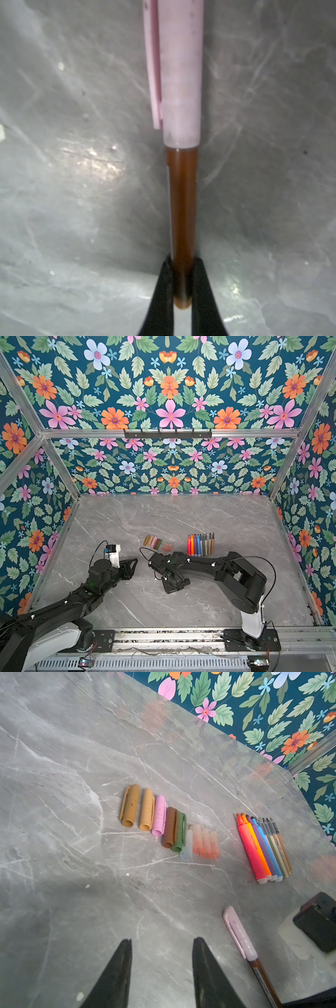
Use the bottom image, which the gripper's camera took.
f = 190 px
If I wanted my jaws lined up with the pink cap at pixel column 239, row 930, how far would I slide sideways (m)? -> right by 0.093 m
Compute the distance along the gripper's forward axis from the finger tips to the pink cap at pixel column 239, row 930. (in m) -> ~0.096 m
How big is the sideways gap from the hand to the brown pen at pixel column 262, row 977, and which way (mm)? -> right by 116 mm
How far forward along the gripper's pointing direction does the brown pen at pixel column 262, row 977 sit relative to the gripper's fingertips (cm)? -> ~6.5 cm
